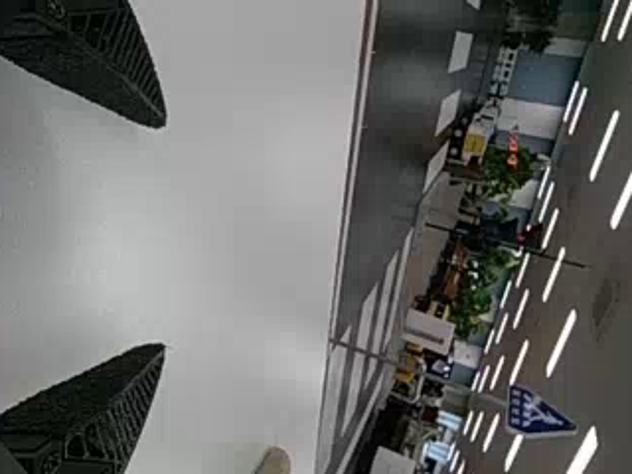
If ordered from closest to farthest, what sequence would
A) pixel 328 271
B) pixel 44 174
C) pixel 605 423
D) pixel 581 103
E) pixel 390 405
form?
pixel 44 174
pixel 328 271
pixel 605 423
pixel 390 405
pixel 581 103

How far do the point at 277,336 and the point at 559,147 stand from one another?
11.659m

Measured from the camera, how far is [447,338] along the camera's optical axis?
726.3 centimetres

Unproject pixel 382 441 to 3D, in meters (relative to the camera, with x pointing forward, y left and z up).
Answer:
(8.053, -1.259, -3.884)

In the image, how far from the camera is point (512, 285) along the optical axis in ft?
34.244

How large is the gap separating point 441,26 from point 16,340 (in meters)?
5.182

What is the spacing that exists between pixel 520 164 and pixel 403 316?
3.814 meters

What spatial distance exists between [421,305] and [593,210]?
11.029ft

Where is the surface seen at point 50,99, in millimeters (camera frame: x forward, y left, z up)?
(169, 103, 53)

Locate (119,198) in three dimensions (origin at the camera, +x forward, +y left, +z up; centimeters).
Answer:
(21.3, 9.6, 1.9)

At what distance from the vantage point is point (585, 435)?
14.455ft

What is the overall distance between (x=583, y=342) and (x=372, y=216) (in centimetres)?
353.6

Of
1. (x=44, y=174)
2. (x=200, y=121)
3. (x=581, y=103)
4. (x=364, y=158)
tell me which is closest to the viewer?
(x=44, y=174)

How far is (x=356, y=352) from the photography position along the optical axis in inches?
187.71

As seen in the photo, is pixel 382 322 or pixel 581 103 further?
pixel 581 103

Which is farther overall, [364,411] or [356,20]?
[364,411]

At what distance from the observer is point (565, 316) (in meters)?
6.344

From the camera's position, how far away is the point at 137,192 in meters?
0.222

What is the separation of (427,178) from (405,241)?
105.2 centimetres

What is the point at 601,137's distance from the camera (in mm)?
7344

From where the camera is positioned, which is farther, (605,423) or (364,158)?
(605,423)

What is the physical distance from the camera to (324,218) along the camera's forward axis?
19.39 inches

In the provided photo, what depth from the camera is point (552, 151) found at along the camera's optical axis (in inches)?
405.69
